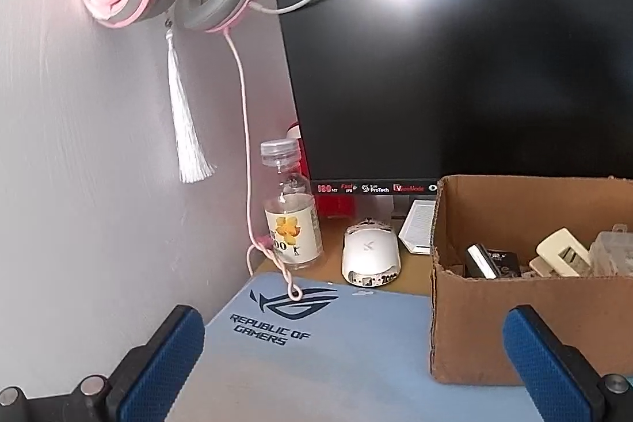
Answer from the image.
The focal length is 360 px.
In a depth image where larger numbers mean farther from the camera, which would have the larger value, the dark monitor or the white mouse? the white mouse
A robot must reject the incorrect claim about distance to the camera. Which does it reject: the white mouse is nearer or the dark monitor is nearer? the white mouse is nearer
In a photo editor, should I drag the dark monitor right or left to bring it horizontally closer to the white mouse? left
Taking max over x of the image's centre point and the white tassel, which would be picked, the centre or the object? the centre
Suppose a haze effect is added that grows stronger toward the top of the picture; which of the white mouse or the white tassel looks hazier? the white tassel
Which of the white tassel or the white mouse would a right-to-left scan of the image pass over first? the white mouse
